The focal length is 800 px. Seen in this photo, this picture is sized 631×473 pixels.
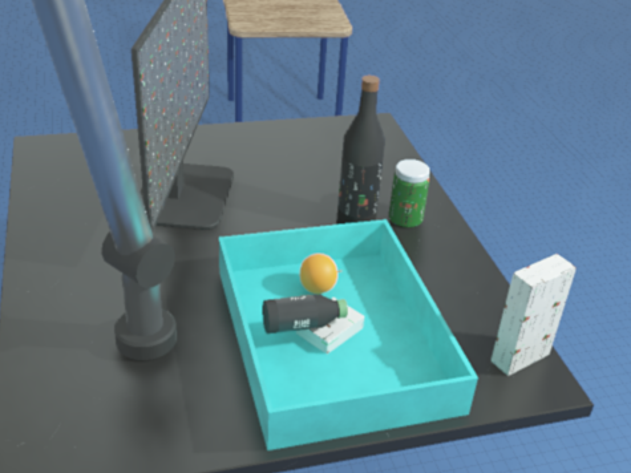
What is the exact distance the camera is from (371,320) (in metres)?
1.32

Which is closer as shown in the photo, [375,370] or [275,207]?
[375,370]

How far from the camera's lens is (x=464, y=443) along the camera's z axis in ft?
6.39

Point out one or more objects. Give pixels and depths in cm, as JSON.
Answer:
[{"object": "bottle", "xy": [300, 312], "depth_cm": 121.6}, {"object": "box", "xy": [532, 314], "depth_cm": 117.3}, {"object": "monitor", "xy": [177, 108], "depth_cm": 144.2}]

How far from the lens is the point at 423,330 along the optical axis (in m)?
1.29

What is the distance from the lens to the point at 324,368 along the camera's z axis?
48.15 inches

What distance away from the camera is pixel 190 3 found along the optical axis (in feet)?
4.85

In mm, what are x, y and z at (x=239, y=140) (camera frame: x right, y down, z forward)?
(-168, -214, 1793)

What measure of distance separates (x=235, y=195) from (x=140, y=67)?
1.566 feet

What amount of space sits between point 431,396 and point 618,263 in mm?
1692

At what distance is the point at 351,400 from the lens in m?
1.08

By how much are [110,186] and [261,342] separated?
368 mm

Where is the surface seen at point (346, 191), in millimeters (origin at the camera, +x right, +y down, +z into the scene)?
(56, -82, 1478)

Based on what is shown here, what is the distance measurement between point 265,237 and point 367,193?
21.8cm

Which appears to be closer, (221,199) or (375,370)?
(375,370)

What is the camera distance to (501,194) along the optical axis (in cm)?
289.8

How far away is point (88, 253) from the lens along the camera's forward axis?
56.30 inches
